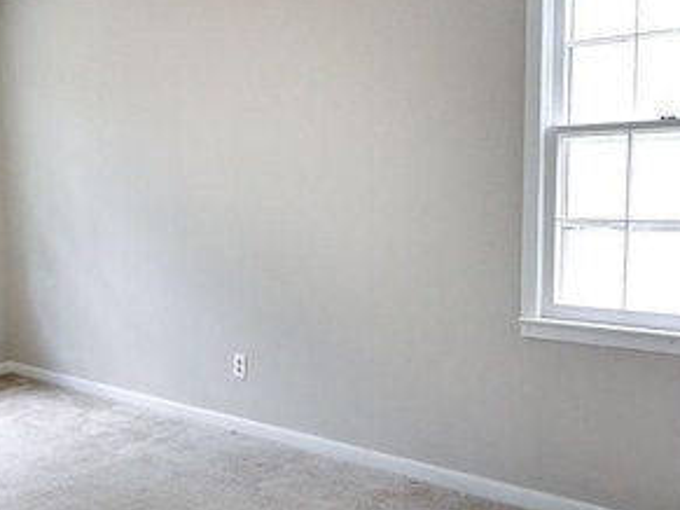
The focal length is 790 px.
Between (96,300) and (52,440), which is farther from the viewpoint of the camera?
(96,300)

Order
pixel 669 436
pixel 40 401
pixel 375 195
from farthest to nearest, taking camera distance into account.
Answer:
pixel 40 401, pixel 375 195, pixel 669 436

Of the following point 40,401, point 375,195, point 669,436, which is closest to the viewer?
point 669,436

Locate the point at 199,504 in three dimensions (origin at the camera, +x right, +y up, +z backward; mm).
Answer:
(-606, -1066, -3341)

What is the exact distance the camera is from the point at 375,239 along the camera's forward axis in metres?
3.81

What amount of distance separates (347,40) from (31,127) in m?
2.60

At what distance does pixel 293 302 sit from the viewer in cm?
409

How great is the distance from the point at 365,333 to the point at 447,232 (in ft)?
2.09

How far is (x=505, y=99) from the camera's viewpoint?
11.3 ft

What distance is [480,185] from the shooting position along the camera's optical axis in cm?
352

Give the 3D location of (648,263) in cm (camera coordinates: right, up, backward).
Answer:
(113, -3, -327)

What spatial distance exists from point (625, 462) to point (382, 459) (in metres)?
1.07

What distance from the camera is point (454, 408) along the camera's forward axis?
3.65 m

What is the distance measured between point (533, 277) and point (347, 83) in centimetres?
124

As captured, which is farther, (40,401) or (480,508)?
(40,401)

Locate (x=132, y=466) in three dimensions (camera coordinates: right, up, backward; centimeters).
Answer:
(-101, -103, -373)

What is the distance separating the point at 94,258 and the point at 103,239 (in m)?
0.16

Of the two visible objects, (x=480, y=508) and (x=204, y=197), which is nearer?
(x=480, y=508)

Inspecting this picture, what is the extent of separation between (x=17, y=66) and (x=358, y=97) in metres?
2.83

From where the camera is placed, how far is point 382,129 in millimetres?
3753

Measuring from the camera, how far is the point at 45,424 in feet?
14.2

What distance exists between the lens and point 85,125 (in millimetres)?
4925

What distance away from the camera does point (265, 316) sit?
13.8 feet
